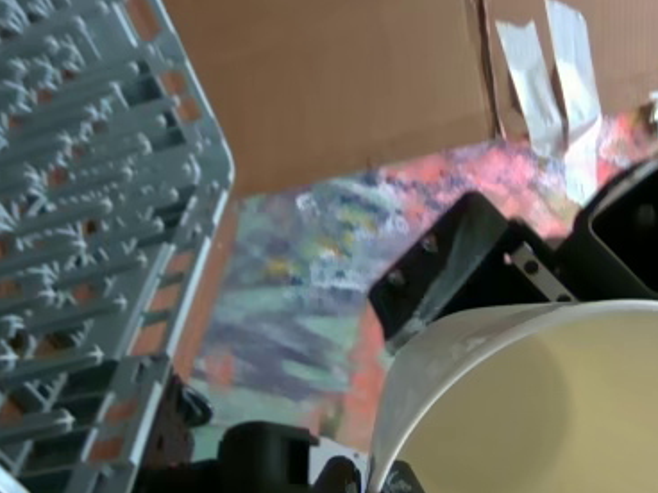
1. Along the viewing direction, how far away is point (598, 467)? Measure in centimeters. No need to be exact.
13 cm
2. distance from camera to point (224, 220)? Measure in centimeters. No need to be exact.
92 cm
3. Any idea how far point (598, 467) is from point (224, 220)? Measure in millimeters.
829 mm
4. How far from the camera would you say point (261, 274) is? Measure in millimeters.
1042 mm
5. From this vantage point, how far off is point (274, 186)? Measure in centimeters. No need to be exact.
93 cm
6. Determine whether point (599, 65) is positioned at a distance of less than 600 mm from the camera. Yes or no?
no
